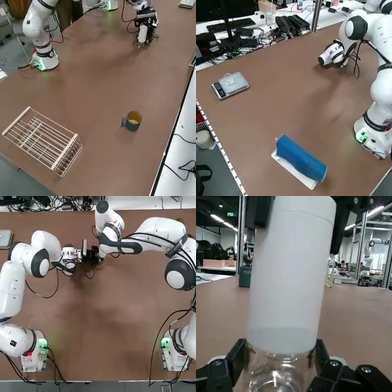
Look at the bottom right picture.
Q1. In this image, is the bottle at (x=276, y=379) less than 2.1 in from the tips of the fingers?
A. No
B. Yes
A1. B

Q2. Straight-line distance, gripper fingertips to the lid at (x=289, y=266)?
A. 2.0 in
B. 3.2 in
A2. B

